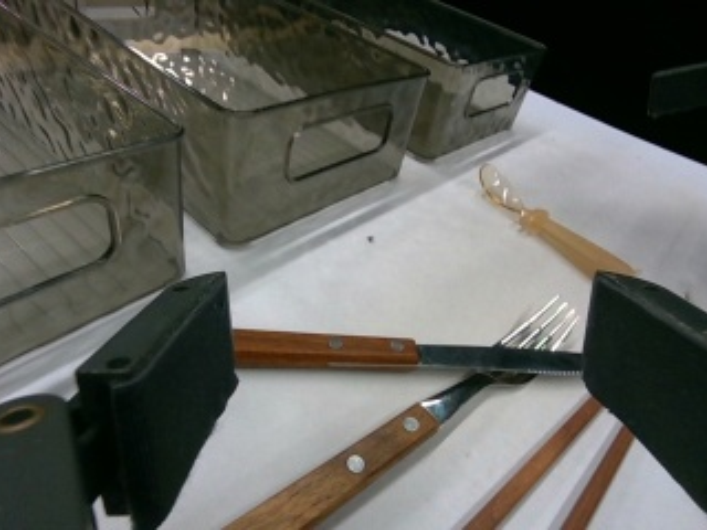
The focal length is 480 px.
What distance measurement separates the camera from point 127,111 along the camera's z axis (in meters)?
0.21

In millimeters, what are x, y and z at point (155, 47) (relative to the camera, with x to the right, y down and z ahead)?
(-174, -192, 427)

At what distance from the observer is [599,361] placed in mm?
88

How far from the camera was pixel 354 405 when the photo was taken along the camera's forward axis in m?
0.20

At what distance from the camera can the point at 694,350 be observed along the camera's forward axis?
6.8 cm

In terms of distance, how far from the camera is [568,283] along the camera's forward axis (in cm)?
28.7

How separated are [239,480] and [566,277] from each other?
22.3cm

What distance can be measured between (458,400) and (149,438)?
0.501ft

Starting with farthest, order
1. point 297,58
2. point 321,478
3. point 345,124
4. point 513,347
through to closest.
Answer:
point 297,58 > point 345,124 > point 513,347 > point 321,478

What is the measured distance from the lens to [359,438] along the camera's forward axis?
0.18 meters

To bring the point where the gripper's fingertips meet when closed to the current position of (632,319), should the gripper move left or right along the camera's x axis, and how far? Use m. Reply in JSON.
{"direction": "right", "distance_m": 0.034}

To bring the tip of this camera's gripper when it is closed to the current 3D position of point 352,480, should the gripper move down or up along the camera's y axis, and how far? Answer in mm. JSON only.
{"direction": "down", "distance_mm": 65}

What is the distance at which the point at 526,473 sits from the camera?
18.4 cm

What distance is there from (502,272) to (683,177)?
1.002 ft

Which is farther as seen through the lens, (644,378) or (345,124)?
(345,124)

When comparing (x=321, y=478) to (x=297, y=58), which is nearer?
(x=321, y=478)

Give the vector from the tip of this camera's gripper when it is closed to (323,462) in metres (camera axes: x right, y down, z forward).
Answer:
(-0.025, 0.065, 0.063)

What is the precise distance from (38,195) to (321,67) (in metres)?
0.25

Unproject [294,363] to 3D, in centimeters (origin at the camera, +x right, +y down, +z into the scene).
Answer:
(-2.4, 4.1, 19.9)

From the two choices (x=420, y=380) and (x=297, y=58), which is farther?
(x=297, y=58)

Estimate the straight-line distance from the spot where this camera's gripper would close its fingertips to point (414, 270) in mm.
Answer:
157

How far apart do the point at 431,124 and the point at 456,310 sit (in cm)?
16.1

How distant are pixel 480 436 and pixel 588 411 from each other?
58mm

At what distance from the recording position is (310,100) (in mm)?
229

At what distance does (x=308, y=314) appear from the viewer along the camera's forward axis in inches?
9.02

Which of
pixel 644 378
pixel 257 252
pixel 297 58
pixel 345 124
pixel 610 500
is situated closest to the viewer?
pixel 644 378

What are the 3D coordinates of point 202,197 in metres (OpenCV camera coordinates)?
(-0.077, -0.034, 0.248)
